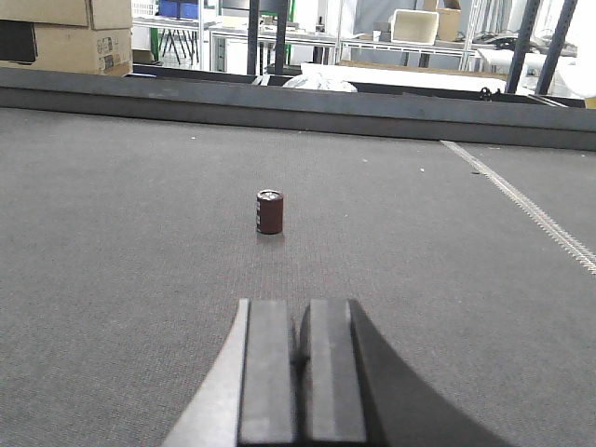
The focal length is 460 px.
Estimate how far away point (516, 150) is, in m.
0.910
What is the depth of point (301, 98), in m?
0.933
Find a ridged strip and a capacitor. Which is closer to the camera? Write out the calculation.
Ridged strip: pixel (521, 201), depth ~ 65.1 cm
Capacitor: pixel (269, 212), depth ~ 48.9 cm
Depths: 48.9 < 65.1
Closer: capacitor
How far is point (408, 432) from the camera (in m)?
0.070
